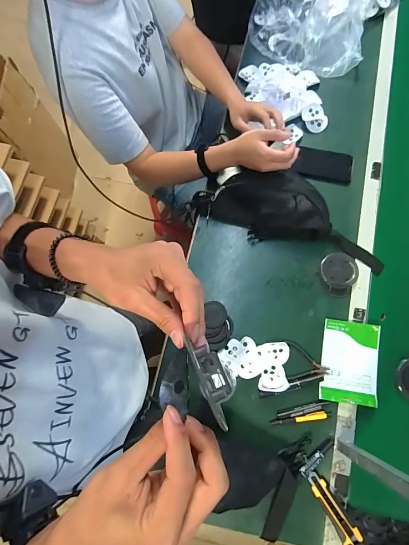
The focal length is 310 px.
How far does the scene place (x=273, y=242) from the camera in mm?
762

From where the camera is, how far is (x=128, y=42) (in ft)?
2.491

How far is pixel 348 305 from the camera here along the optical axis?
695 millimetres

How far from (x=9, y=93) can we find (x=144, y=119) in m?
0.745

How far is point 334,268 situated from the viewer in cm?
71.1

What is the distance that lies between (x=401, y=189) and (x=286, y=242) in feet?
2.186

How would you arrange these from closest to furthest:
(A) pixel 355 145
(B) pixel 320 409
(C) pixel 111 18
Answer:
(B) pixel 320 409, (C) pixel 111 18, (A) pixel 355 145

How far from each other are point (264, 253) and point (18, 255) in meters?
0.525

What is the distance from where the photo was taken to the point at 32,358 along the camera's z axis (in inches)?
14.07

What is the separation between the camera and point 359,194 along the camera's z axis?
778 millimetres

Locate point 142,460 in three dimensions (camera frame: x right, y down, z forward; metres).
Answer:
(-0.047, 0.146, 0.234)

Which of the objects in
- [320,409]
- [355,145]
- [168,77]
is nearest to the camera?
[320,409]

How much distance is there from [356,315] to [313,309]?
0.099 meters

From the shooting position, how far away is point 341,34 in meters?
0.933

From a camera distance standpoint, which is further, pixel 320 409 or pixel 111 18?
pixel 111 18

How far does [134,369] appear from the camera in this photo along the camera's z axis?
1.860 feet

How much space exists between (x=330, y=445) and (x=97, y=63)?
0.933 m

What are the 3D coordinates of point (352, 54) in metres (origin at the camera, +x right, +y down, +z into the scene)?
(0.424, -0.615, 0.894)

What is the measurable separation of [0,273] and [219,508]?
55.7 cm

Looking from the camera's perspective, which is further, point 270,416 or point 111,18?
point 111,18

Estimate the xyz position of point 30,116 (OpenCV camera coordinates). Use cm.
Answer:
(-72.5, -64.9, 141.2)

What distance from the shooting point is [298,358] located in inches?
26.06

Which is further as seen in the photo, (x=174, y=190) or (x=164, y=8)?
(x=174, y=190)
